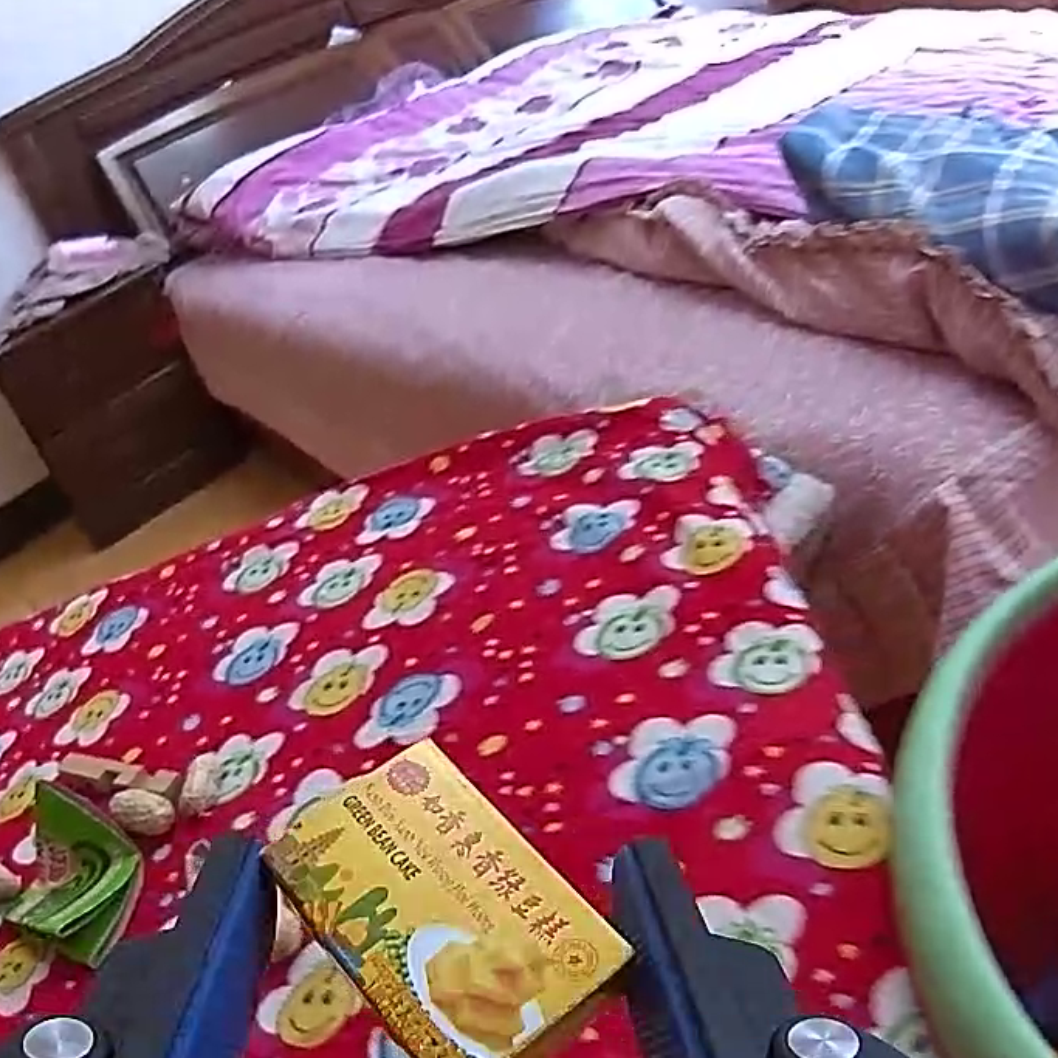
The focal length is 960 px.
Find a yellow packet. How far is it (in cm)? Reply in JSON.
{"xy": [459, 933], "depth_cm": 10.1}
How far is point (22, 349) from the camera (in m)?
1.834
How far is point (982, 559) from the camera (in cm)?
49.9
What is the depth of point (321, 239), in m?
1.561
